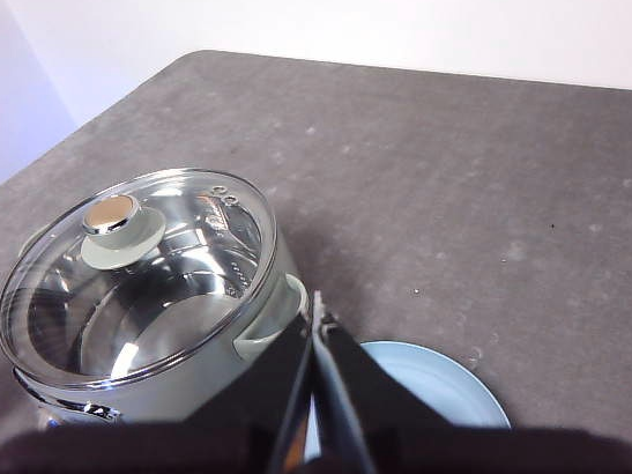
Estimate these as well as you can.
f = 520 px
### nearer the camera? the point at <466, 132> or the plate at <444, 380>
The plate at <444, 380>.

### How long would a straight line from the point at <355, 378> to the plate at <444, 380> be? [inches]
15.0 inches.

### Distance, the point at <337, 466> to the point at <329, 154>? [inches]
25.7 inches.

### i need the depth for the point at <34, 199>
[inches]
30.9 inches.

### the camera and the point at <337, 466> less than 2.1 inches apart? Reply YES or NO.
NO.

### whether the point at <355, 378> is farther from the viewer than the point at <559, 192>
Reply YES or NO.
NO.

### Please report the distance between the lens and the point at <329, 154>. [inches]
28.5 inches.

### Please report the distance between the lens and the point at <463, 217>. [inches]
23.2 inches.

